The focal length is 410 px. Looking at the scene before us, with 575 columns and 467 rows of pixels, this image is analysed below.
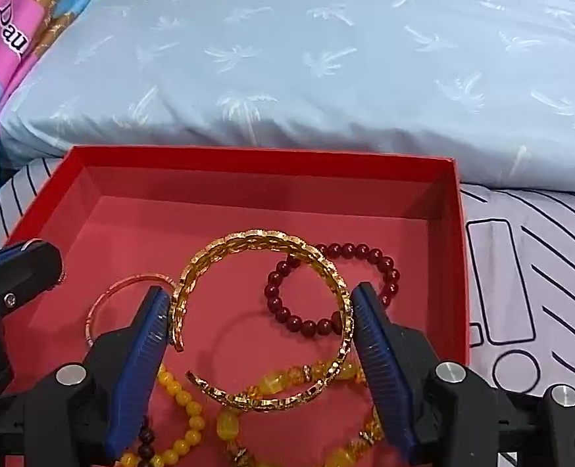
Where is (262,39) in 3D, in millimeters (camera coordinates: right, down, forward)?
(-20, -166, 322)

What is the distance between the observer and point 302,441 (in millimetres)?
168

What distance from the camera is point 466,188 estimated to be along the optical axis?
24.0 cm

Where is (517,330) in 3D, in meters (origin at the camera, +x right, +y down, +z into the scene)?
(0.118, 0.052, 0.182)

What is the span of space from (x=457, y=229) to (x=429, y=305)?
45mm

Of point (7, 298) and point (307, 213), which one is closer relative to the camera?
point (7, 298)

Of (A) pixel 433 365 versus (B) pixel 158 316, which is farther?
(B) pixel 158 316

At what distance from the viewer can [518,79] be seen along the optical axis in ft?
0.84

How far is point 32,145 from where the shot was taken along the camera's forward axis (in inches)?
12.78

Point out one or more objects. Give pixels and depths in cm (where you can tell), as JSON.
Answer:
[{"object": "red box", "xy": [259, 157], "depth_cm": 22.4}, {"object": "dark red bead bracelet", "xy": [294, 324]}, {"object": "wide gold mesh bangle", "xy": [259, 251]}]

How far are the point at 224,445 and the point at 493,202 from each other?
0.20m

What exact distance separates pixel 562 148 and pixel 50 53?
1.674 ft

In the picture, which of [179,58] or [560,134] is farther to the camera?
[179,58]

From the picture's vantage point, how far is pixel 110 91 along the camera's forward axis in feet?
1.00

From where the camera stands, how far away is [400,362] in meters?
0.09

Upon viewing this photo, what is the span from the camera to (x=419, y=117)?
9.49 inches

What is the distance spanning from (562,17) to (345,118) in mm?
303

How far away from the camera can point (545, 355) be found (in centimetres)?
17.0
